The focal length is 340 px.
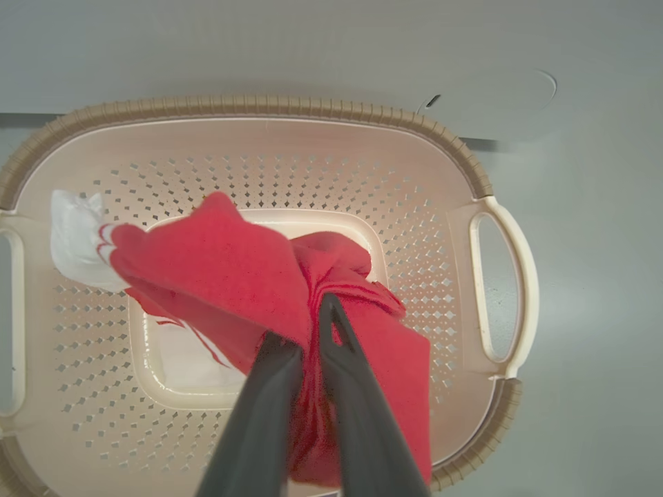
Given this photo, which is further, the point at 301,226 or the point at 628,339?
the point at 628,339

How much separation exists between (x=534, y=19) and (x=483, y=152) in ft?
0.719

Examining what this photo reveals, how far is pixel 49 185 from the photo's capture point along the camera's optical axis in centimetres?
17.6

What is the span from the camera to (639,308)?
0.457m

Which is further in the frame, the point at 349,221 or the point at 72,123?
the point at 349,221

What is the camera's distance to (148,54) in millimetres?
193

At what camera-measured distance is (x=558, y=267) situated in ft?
1.393

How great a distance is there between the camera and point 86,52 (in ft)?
0.605

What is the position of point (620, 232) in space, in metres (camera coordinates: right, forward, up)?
(0.379, 0.468, 0.020)

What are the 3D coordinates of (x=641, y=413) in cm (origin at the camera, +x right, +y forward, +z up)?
(37.1, 42.5, -19.7)

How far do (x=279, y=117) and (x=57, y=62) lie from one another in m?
0.141

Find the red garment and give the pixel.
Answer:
(224, 275)

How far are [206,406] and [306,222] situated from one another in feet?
0.553

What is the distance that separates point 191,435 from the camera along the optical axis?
23.8 centimetres

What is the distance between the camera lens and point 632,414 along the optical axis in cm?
42.0

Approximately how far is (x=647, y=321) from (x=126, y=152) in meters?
0.608

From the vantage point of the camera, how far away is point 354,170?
238 mm

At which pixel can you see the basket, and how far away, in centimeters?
(280,172), 24.4 centimeters
